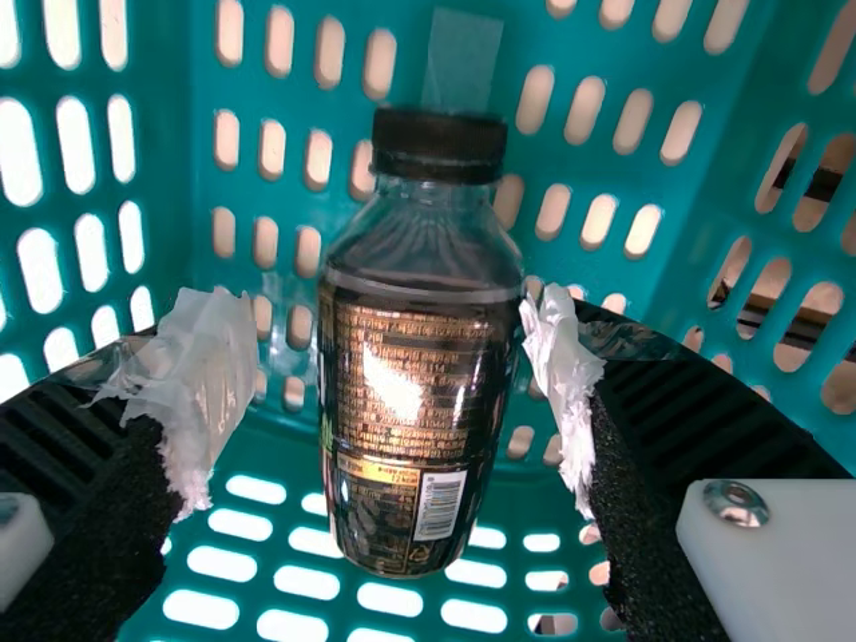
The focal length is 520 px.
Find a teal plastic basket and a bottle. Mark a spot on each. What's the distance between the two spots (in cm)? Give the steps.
Teal plastic basket: pixel (126, 221), depth ~ 17.9 cm
Bottle: pixel (420, 288), depth ~ 14.5 cm
Difference across the image ~ 10.5 cm
Depth difference = 17.9 - 14.5 = 3.4 cm
Total distance = sqrt(difference across the image**2 + depth difference**2) = sqrt(10.5**2 + 3.4**2) = 11.0 cm
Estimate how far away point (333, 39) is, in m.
0.18
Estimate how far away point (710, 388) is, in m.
0.09
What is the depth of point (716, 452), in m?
0.08
